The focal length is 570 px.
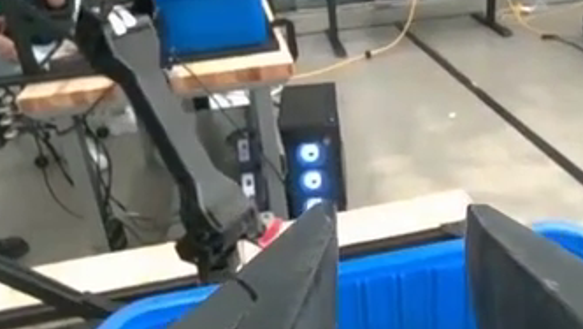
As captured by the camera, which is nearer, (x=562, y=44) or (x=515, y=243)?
(x=515, y=243)

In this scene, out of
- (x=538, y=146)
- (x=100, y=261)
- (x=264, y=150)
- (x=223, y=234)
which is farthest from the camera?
(x=538, y=146)

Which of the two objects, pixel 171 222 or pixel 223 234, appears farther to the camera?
pixel 171 222

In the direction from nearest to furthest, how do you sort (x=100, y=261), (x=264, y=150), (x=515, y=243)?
(x=515, y=243)
(x=100, y=261)
(x=264, y=150)

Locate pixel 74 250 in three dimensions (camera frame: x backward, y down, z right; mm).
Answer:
(-2517, 350, -885)

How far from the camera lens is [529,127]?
117.78 inches

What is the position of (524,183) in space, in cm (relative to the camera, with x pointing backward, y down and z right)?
(-251.9, 8.9, 106.1)

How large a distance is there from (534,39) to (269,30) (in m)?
3.148

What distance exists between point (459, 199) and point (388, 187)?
1.714 m

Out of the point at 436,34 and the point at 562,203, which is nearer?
the point at 562,203

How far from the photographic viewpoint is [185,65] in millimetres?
1724

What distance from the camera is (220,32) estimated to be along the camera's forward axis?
182.8 centimetres

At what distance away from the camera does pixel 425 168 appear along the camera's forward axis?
2.767 meters

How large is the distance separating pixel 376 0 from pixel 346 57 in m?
1.089

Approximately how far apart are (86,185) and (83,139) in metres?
0.153

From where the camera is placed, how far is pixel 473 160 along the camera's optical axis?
9.062 ft

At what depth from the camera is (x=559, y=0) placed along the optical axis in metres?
5.047

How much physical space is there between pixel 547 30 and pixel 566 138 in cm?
204.8

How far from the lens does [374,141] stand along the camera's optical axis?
3.092m

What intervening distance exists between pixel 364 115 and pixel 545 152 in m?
1.083

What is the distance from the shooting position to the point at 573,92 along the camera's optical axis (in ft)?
11.019

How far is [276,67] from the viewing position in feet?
5.595

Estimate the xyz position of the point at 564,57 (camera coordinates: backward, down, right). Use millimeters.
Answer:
(-3910, -773, 1976)
